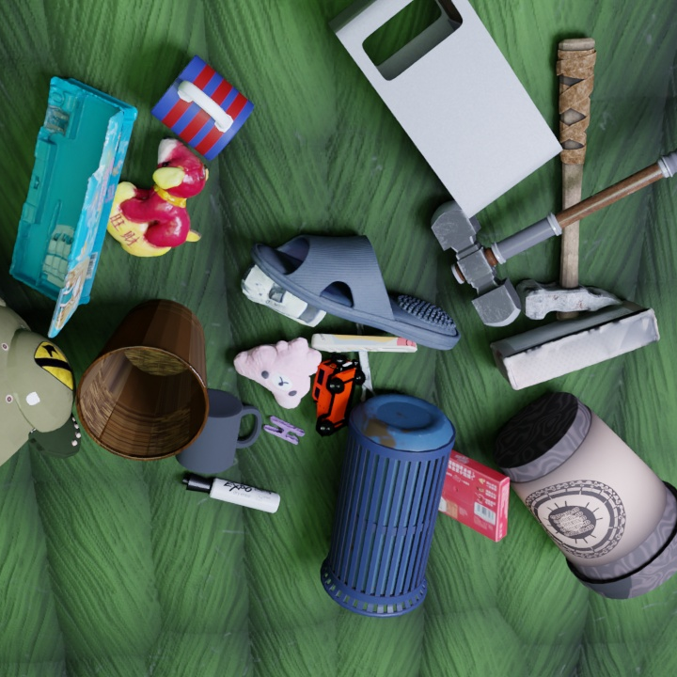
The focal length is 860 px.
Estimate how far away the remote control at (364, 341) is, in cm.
101.4
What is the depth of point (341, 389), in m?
1.024
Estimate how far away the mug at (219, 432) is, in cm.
105.2
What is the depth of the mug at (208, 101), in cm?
86.7
